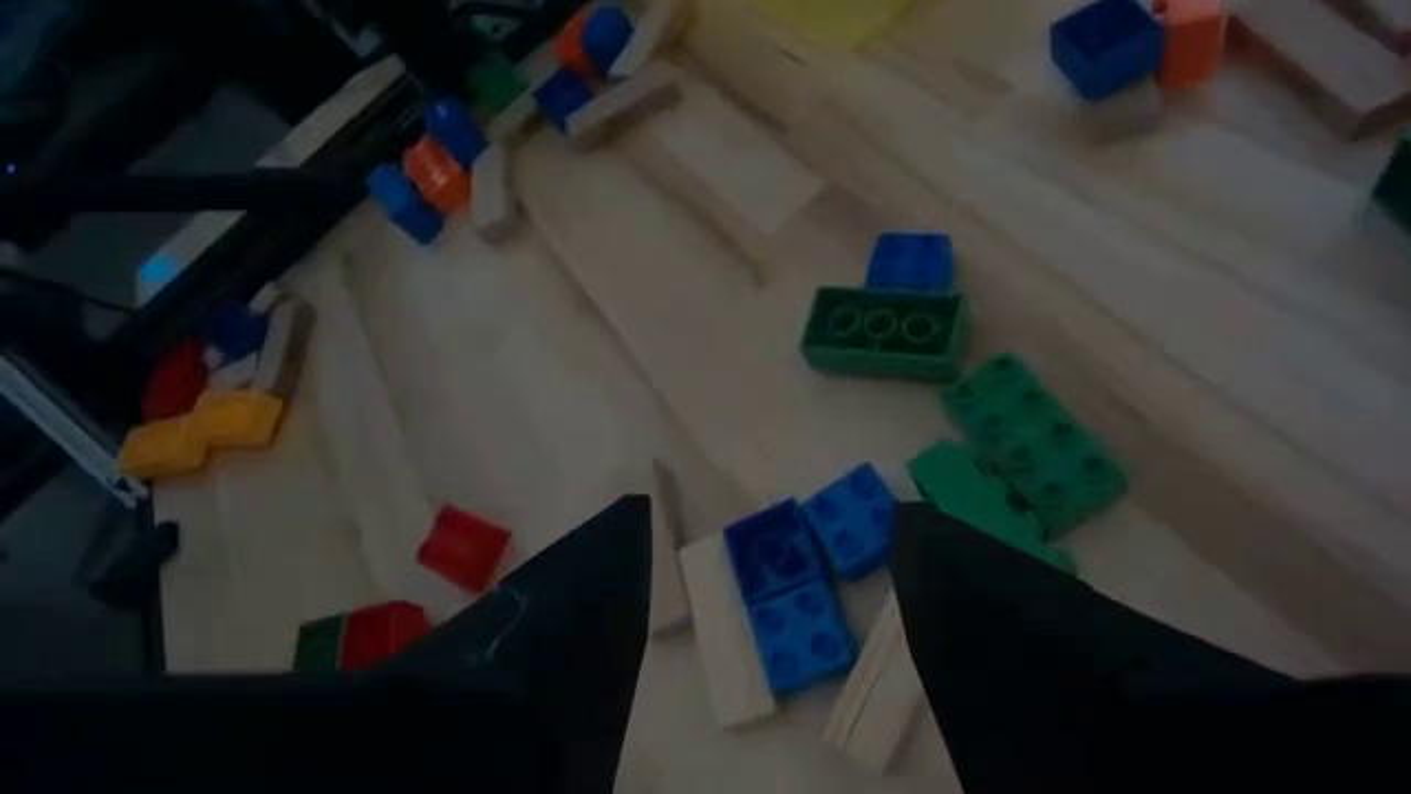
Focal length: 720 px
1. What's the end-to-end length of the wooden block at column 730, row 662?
2.8 inches
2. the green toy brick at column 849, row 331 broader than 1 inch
yes
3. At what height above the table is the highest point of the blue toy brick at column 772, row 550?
0.9 inches
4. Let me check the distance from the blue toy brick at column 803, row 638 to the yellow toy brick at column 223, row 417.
16.6 inches
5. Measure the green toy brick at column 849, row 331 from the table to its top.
1.0 inches
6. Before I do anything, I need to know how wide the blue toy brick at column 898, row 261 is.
1.3 inches
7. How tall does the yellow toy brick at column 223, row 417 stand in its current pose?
0.9 inches
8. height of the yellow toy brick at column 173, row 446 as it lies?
0.9 inches
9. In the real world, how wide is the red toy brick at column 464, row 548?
1.4 inches
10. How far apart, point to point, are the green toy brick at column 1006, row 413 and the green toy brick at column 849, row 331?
2.8 inches
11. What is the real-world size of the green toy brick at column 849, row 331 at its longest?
2.6 inches
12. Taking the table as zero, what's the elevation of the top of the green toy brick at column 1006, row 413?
1.0 inches
